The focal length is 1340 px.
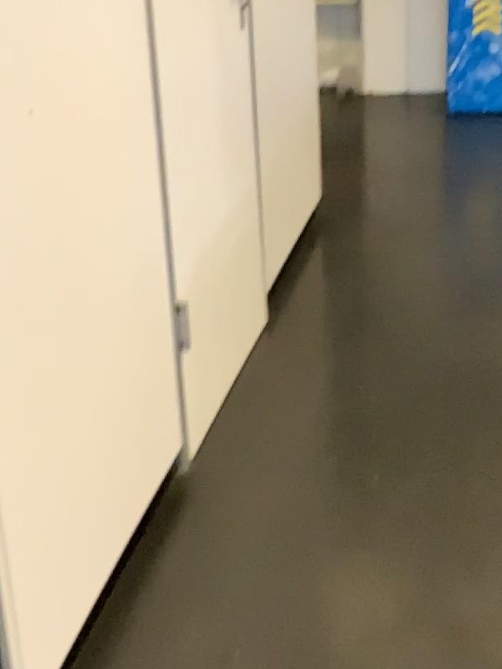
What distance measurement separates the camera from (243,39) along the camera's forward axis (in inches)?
151

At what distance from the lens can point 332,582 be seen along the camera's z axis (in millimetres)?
2731

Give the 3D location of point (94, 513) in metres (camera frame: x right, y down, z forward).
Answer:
(-0.31, 0.35, 2.63)

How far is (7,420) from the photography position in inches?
83.1

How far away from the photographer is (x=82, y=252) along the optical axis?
8.15ft

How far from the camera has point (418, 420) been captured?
11.2ft

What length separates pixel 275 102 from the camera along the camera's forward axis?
165 inches

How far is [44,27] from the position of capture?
226 centimetres

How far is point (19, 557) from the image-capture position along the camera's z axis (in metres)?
2.17

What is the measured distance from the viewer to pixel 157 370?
120 inches
